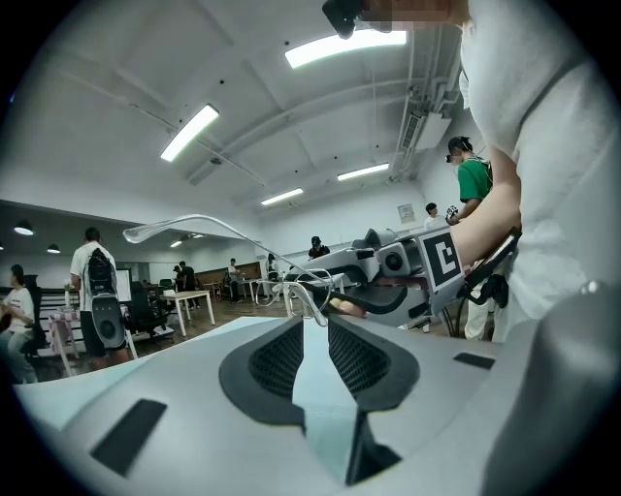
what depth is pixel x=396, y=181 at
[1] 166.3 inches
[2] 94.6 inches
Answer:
1
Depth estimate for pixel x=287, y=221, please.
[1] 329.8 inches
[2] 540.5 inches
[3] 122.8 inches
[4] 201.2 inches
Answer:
4
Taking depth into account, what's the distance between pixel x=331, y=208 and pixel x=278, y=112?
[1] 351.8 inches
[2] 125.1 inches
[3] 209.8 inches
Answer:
2
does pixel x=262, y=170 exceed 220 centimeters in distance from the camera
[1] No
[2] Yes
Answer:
2
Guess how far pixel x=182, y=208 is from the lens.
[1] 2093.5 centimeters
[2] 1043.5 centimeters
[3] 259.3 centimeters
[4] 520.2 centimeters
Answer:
3
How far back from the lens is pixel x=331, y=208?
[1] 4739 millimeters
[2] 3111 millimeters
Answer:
1
